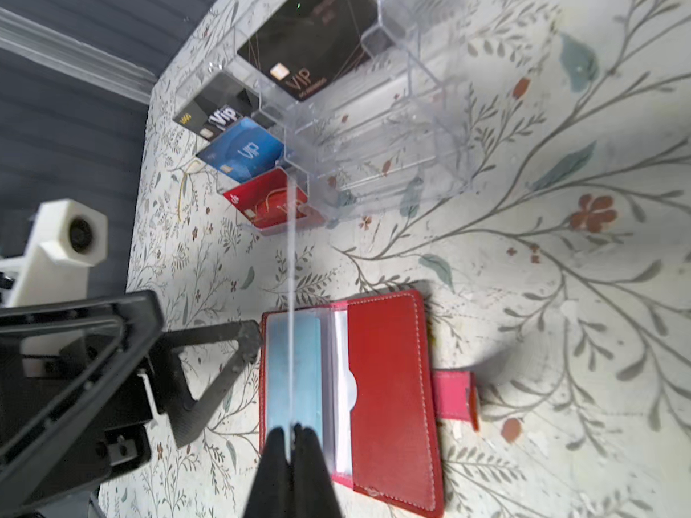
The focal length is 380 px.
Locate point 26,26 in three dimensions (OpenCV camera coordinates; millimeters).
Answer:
(-568, -388, 586)

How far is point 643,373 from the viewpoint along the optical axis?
15.9cm

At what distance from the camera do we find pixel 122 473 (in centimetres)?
20.3

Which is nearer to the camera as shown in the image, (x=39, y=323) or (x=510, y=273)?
(x=39, y=323)

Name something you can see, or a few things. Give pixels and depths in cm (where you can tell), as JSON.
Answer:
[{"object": "light-blue credit card", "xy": [308, 366], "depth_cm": 26.5}, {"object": "clear acrylic rack", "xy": [389, 134]}]

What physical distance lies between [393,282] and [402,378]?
53 millimetres

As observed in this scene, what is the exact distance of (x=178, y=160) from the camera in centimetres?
54.2

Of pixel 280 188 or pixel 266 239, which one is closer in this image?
pixel 280 188

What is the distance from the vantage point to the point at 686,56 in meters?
0.158

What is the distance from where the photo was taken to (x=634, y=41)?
0.170 m

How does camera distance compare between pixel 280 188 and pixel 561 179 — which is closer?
pixel 561 179

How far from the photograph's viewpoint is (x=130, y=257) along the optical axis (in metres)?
0.653

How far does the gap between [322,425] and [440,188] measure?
156 mm

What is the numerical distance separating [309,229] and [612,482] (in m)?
0.217

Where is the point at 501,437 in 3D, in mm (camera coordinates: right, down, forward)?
(68, 74, 189)

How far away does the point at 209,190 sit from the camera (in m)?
0.449

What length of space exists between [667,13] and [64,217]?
0.288m

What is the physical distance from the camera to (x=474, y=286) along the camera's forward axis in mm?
206
